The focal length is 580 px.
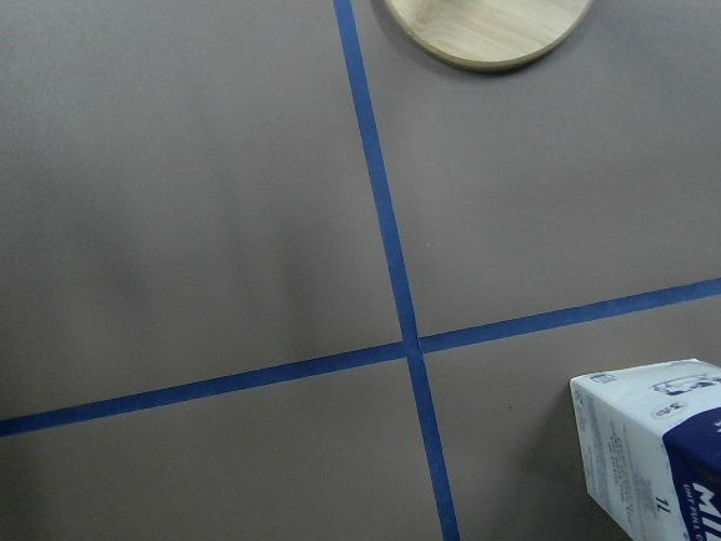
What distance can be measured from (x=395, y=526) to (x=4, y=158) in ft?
1.028

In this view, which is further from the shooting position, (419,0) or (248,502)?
(248,502)

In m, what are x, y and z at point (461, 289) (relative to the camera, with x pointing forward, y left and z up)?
(0.334, -0.058, -0.011)

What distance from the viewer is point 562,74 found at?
12.92 inches

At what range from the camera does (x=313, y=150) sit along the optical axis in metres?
0.334

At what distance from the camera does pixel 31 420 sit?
0.343 meters

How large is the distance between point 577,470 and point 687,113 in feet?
0.702

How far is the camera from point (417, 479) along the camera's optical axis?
33.9 centimetres

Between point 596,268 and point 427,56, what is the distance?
0.154 m

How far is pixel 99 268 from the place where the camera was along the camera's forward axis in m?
0.339

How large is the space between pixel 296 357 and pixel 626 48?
0.258 metres

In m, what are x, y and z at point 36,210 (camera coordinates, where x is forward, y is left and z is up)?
(0.339, 0.188, 0.035)

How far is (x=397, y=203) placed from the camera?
1.094 ft

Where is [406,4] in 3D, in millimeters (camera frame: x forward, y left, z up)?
(319, -25, 146)

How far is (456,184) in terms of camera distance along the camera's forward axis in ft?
1.090

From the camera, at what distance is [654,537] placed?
24.9 centimetres

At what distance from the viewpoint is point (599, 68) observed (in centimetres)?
32.7

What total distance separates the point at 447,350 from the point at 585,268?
92 millimetres

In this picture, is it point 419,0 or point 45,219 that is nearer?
point 419,0

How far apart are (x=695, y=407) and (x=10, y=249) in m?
0.363

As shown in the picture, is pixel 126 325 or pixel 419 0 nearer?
pixel 419 0
